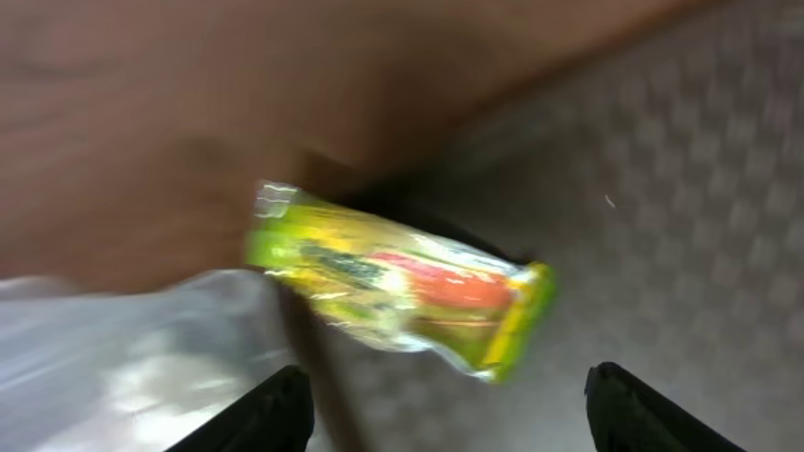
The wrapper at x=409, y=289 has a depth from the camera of 8.2 in.
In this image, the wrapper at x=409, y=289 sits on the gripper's left.
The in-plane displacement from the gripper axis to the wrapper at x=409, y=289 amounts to 0.6 in to the left and 1.8 in down.
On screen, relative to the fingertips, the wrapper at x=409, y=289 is higher.
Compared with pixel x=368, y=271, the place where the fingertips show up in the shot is lower.
